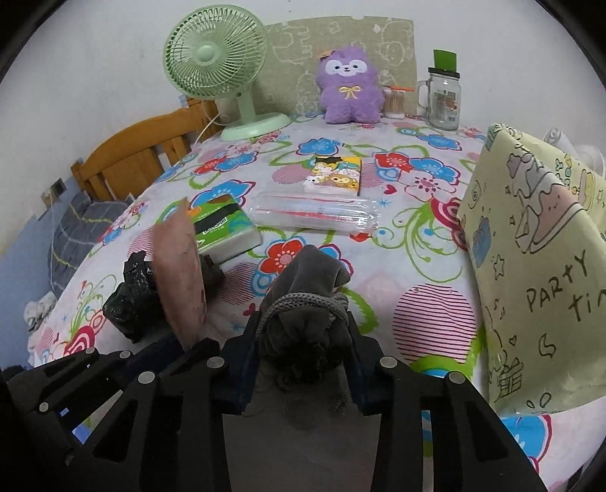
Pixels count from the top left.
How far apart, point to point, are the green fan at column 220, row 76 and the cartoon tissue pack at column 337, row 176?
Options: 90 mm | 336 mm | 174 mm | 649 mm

336 mm

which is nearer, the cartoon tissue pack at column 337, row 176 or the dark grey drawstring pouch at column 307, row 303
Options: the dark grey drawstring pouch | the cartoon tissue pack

the dark grey drawstring pouch

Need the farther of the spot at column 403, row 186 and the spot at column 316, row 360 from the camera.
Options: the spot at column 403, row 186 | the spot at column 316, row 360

the spot at column 403, row 186

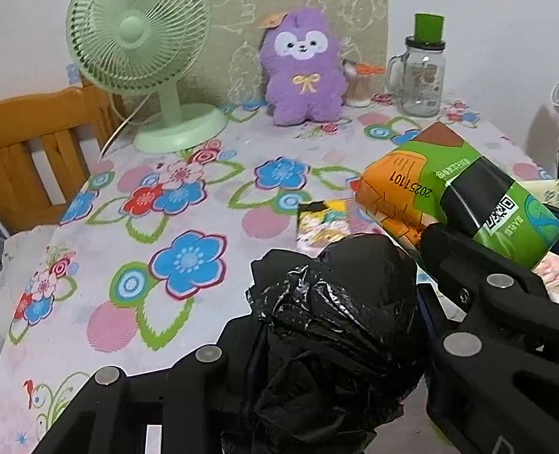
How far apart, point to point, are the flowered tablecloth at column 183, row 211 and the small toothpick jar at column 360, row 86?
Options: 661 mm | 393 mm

393 mm

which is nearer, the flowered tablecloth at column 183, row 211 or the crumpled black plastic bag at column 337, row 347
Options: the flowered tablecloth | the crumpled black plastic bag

the crumpled black plastic bag

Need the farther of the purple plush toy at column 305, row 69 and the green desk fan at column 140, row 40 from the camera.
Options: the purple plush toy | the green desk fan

the purple plush toy

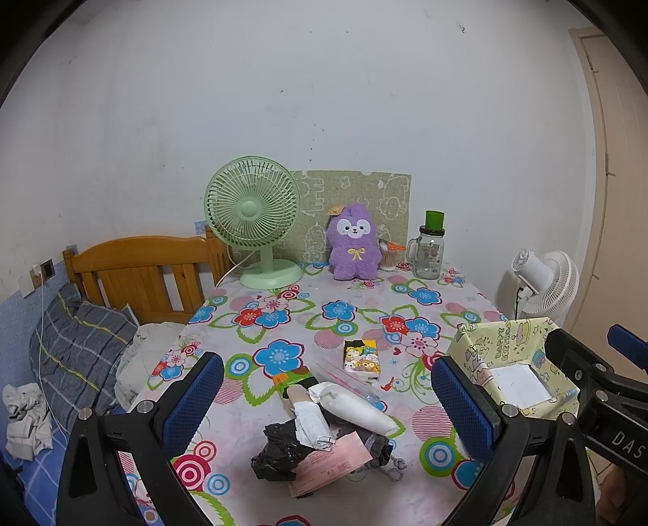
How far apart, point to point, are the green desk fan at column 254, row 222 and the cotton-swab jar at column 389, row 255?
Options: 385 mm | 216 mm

385 mm

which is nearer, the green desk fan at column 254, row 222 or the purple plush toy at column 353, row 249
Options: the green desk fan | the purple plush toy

the green desk fan

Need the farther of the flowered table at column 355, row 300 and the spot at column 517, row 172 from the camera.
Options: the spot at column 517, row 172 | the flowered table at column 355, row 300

the spot at column 517, row 172

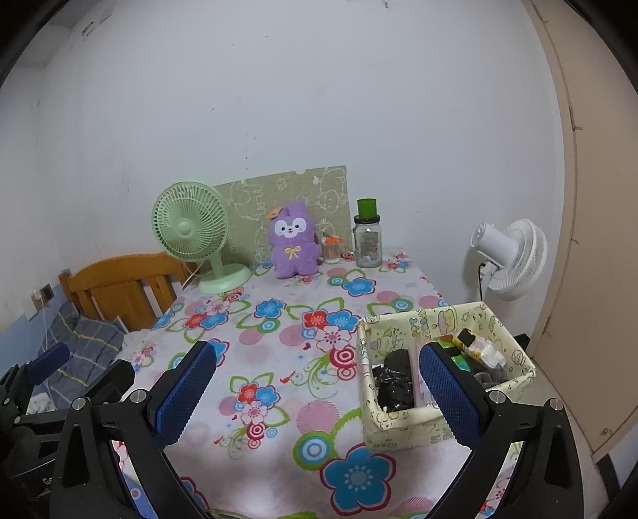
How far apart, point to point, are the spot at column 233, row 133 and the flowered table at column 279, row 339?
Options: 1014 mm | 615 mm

615 mm

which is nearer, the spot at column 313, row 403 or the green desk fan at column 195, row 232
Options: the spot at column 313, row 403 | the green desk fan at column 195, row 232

the spot at column 313, row 403

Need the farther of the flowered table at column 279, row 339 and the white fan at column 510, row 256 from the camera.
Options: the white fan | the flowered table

the white fan

